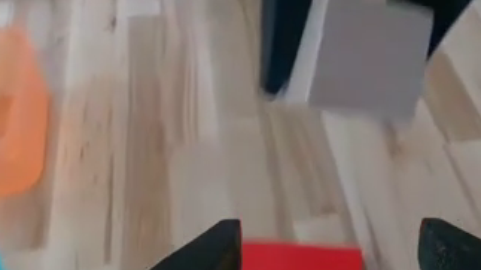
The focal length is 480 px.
Answer right or left: which side of the red bar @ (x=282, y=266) is the gripper on in the image?
Answer: right
Quick one: down or up in the image to get the gripper lined up with the red bar?
Answer: down
Is 10 centimetres of forward travel enough to carry the fingertips beyond the point where they line up with the red bar? (yes/no)
Answer: no
